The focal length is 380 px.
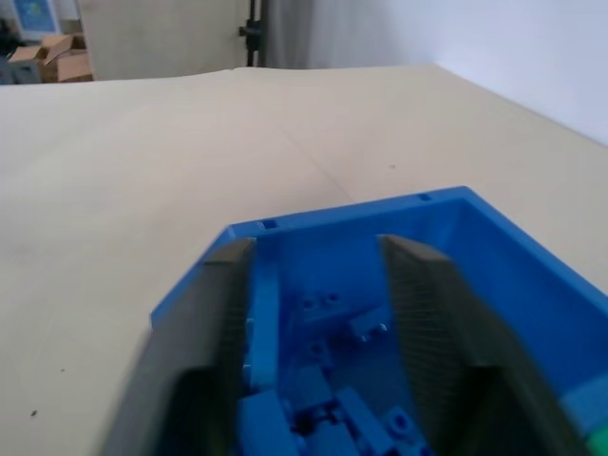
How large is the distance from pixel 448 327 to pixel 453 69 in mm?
755

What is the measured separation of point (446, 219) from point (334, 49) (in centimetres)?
89.7

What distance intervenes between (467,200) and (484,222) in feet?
0.050

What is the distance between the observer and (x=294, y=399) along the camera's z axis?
0.170 meters

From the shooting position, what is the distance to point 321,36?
1.021 m

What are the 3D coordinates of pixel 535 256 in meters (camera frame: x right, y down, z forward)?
(0.110, 0.014, 0.174)

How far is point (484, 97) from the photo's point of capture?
61.5cm

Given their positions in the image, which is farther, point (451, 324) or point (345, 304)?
point (345, 304)

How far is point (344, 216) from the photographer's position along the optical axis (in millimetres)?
182

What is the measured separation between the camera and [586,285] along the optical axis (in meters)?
0.160

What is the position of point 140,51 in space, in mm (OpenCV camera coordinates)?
(-375, -413, 878)

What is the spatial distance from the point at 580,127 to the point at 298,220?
0.556m

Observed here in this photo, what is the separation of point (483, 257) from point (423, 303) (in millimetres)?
146

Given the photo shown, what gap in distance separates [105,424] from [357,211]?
6.16 inches

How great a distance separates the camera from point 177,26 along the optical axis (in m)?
0.892

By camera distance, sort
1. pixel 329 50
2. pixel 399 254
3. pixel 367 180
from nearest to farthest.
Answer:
pixel 399 254, pixel 367 180, pixel 329 50

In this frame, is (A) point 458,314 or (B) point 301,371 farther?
(B) point 301,371

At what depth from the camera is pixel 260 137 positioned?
430 mm

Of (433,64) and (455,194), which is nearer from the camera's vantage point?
(455,194)

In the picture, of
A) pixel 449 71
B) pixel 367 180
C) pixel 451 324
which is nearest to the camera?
pixel 451 324

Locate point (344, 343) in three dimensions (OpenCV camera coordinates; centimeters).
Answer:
(2.5, 6.5, 21.0)

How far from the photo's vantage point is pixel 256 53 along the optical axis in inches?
41.35

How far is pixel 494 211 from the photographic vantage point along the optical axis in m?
0.199
